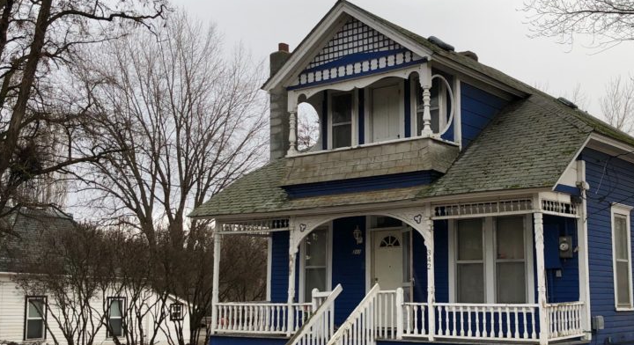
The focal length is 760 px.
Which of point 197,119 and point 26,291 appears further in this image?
point 197,119

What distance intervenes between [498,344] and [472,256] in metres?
2.55

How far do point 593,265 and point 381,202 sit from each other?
14.1ft

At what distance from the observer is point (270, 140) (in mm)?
20588

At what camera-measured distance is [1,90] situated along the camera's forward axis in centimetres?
2412

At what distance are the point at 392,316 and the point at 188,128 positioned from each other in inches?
820

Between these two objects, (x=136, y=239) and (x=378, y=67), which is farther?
(x=136, y=239)

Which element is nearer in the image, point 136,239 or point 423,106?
point 423,106

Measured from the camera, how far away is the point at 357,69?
15.6 m

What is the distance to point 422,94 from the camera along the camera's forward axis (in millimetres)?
15571

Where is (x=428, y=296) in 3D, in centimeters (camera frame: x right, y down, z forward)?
(202, 224, 1361)

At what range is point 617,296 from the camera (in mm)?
14867

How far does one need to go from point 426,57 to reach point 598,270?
17.4 feet

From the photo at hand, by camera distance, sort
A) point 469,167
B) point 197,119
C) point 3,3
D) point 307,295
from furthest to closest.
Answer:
point 197,119 → point 3,3 → point 307,295 → point 469,167

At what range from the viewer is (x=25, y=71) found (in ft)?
75.7

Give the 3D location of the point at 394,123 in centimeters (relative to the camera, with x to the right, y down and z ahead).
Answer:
(164, -103, 1611)

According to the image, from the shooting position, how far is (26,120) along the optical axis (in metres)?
23.2

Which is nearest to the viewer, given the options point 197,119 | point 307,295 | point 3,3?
point 307,295

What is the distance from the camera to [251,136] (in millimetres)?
34491

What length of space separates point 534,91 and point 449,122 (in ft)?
16.4

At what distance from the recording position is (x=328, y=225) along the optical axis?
17.0m

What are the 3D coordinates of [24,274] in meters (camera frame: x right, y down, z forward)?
(-9.47, 3.32, 25.54)

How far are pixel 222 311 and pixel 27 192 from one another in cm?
963
